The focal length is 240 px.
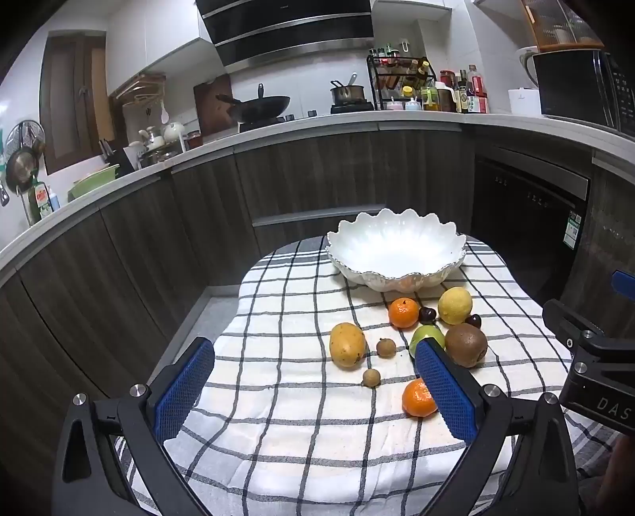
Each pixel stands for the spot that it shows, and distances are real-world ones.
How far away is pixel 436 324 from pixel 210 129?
1637 mm

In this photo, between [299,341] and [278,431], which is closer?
[278,431]

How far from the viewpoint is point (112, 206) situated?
645 millimetres

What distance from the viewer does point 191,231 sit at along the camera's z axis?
1114mm

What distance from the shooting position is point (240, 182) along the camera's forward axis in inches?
38.12

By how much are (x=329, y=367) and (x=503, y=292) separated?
0.350 meters

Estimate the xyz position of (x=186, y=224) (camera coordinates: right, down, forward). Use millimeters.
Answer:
(-642, -230, 1092)

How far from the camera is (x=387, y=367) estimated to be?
295mm

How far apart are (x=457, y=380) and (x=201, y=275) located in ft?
4.473

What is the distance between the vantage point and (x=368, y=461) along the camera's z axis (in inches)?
7.46

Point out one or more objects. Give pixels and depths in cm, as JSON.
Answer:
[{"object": "white scalloped bowl", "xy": [397, 253], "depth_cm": 52.9}, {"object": "lemon", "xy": [455, 306], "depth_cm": 30.8}, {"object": "mango", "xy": [347, 345], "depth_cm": 29.9}, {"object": "kiwi", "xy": [466, 344], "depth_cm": 24.6}, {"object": "checked cloth", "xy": [298, 416], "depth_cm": 25.2}]

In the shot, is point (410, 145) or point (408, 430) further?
point (410, 145)

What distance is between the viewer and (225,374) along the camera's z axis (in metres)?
0.319

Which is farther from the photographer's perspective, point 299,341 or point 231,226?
point 231,226

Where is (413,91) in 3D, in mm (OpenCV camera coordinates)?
(507, -914, 924)

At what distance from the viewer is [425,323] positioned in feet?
1.120

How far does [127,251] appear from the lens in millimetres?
737

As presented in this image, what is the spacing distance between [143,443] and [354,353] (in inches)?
10.94
